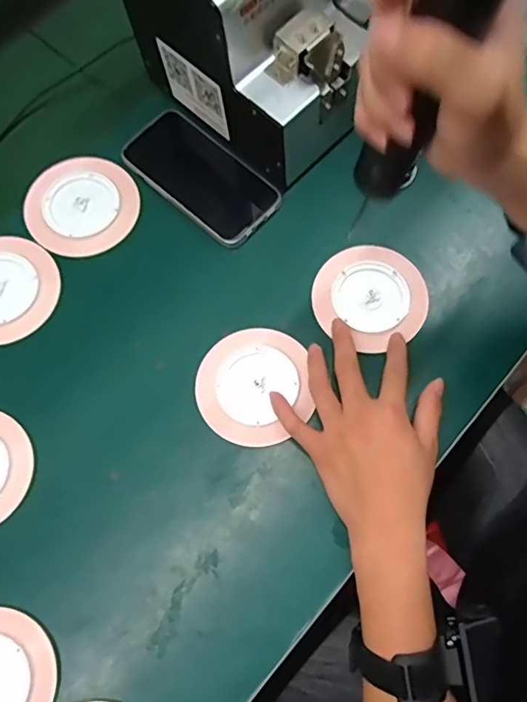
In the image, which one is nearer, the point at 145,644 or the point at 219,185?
the point at 145,644

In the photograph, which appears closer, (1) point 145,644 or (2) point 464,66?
(2) point 464,66

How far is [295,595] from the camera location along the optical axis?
375 millimetres

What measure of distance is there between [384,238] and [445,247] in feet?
0.194

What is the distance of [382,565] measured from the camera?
1.091 feet

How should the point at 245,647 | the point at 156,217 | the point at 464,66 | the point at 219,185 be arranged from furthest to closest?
the point at 219,185, the point at 156,217, the point at 245,647, the point at 464,66

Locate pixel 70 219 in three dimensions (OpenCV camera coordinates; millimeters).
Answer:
(-171, -115, 500)

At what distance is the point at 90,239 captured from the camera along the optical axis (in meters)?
0.494

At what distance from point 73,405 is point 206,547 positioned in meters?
0.164

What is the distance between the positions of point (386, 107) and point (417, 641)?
32.7 cm

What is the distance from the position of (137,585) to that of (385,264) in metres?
0.339

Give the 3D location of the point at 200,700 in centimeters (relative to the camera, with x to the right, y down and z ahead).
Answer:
(-4.5, 25.3, 34.8)

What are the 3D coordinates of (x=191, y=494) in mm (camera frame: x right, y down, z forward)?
(-56, 119, 410)

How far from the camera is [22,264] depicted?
0.486 meters

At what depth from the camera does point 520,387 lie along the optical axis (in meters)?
0.853

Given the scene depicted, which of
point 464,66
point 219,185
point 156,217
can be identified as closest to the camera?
point 464,66

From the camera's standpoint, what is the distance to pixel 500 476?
534mm

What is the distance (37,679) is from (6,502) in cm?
13.4

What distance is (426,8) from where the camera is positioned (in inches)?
9.40

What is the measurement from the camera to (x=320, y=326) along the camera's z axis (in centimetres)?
44.5

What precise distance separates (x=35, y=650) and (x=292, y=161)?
1.471 feet

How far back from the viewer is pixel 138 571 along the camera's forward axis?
0.391 metres

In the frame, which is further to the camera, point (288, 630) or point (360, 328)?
point (360, 328)
